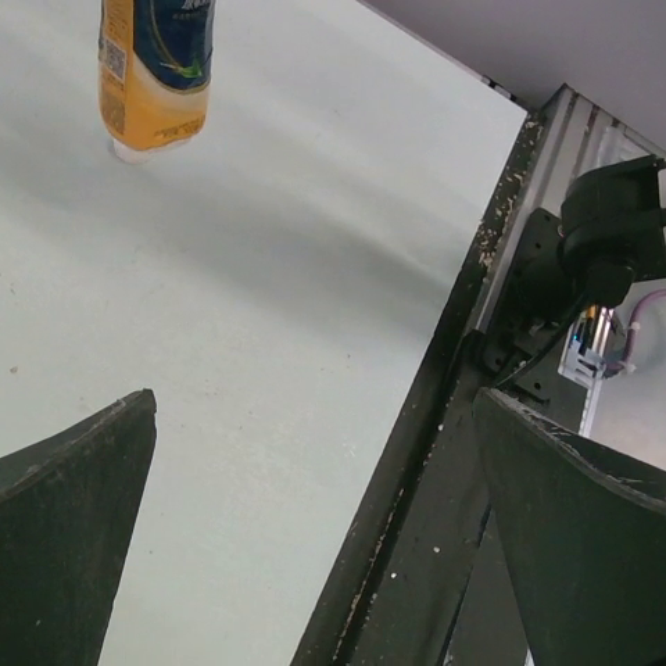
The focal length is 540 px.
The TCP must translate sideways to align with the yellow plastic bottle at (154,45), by 88 millimetres to the left.
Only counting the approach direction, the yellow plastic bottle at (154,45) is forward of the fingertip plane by 228 millimetres.
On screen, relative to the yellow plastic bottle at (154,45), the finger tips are lower.
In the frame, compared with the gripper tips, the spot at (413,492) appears lower.
